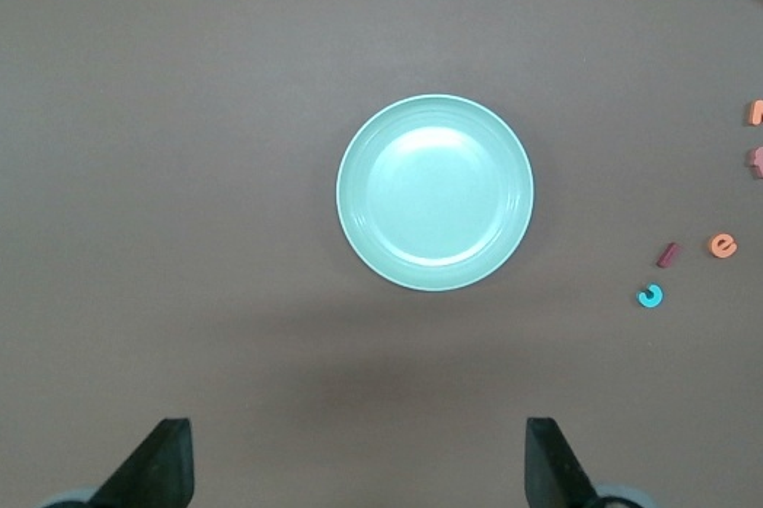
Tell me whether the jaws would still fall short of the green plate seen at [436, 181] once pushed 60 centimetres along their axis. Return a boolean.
False
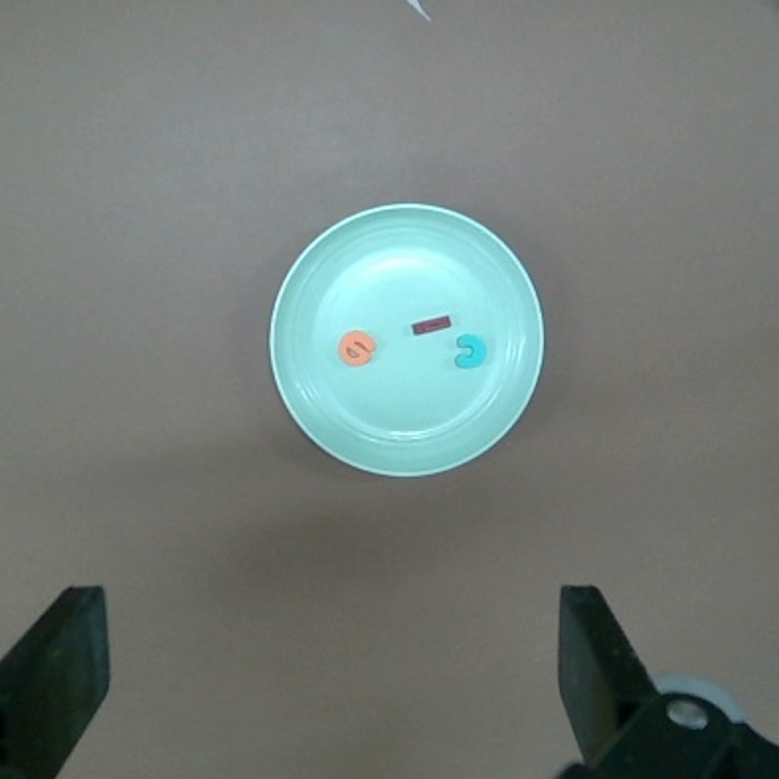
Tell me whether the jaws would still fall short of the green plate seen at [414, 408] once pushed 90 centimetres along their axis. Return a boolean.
False
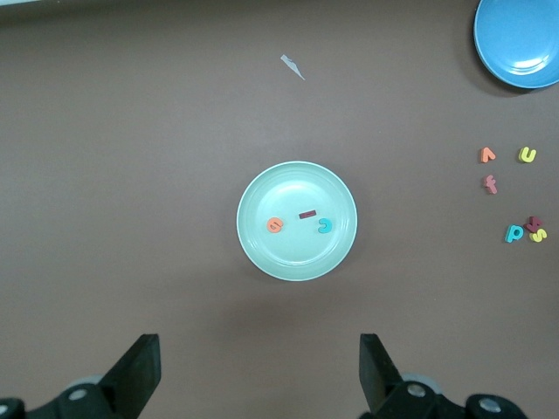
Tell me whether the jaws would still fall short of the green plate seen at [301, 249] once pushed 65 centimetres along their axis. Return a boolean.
False
